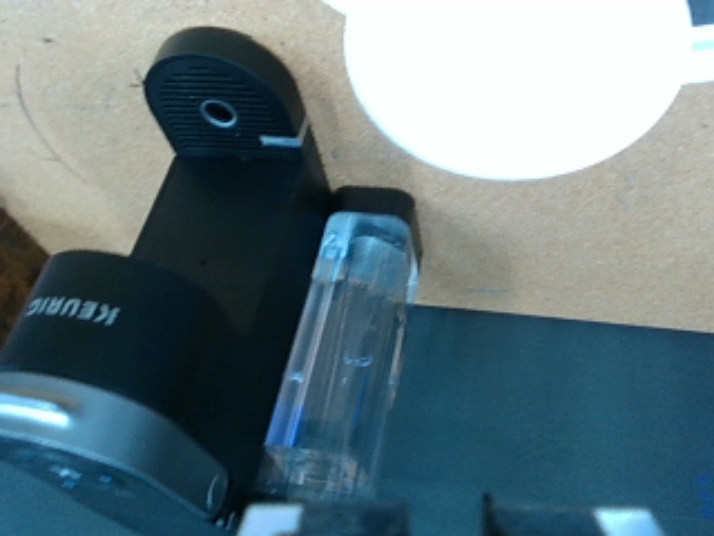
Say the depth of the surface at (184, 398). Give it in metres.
0.400 m
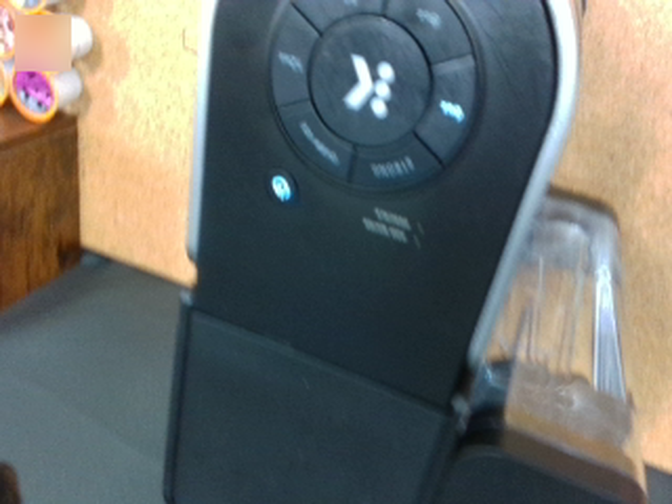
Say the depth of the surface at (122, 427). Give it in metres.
0.487 m
